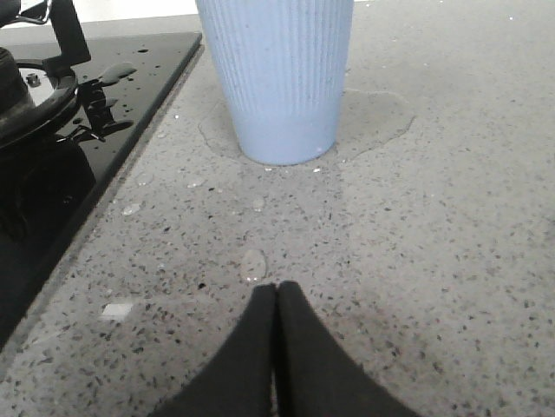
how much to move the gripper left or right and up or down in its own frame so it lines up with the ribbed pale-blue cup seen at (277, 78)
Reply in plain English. You'd move 0.1 centimeters to the left and 5.5 centimeters up.
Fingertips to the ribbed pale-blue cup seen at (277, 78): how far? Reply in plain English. approx 11.3 centimeters
